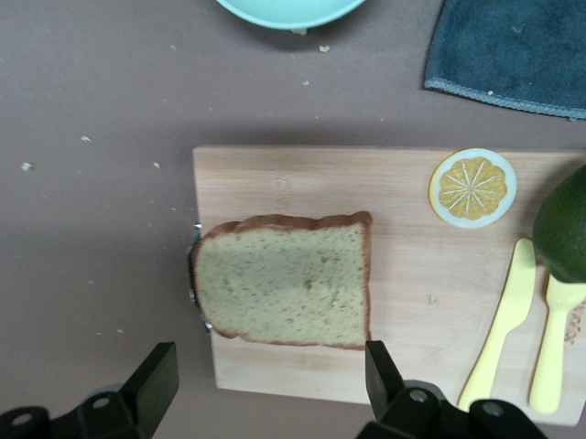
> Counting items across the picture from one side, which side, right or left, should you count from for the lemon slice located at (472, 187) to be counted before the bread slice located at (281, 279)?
Right.
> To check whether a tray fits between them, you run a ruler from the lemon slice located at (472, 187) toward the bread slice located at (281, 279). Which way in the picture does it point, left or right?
Left.
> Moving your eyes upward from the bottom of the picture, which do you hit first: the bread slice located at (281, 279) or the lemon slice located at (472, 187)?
The bread slice.
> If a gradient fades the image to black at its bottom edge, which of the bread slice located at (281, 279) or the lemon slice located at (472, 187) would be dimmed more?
The bread slice.
